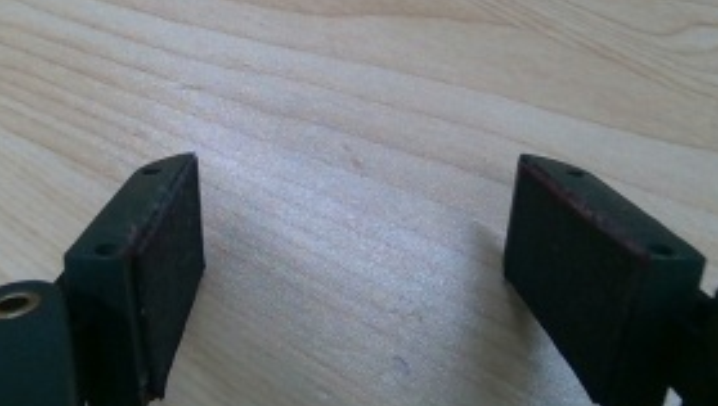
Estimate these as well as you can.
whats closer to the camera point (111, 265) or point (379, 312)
point (111, 265)
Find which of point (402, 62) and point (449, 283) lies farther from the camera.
point (402, 62)
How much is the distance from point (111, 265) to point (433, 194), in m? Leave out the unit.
0.070
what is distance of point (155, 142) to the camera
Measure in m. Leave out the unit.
0.114
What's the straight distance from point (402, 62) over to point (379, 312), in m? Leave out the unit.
0.059
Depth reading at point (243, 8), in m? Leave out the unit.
0.133
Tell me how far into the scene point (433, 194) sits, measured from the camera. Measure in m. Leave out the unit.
0.115
